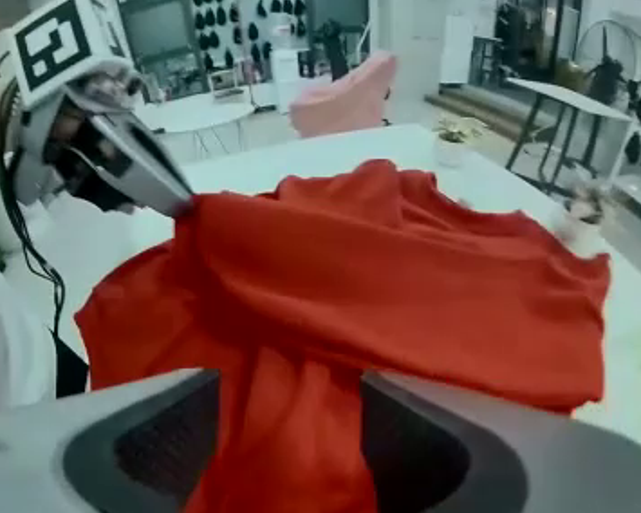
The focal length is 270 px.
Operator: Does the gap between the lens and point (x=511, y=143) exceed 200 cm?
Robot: Yep.
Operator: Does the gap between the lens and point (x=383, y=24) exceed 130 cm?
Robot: Yep.
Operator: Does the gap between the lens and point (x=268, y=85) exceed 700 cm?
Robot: Nope.
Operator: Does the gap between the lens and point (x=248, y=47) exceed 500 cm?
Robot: Nope.
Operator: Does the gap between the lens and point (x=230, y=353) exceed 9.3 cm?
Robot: Yep.
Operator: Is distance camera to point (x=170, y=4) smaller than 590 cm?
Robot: Yep.
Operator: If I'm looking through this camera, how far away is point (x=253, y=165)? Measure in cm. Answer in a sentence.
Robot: Relative to the camera, point (x=253, y=165) sits at a depth of 47 cm.
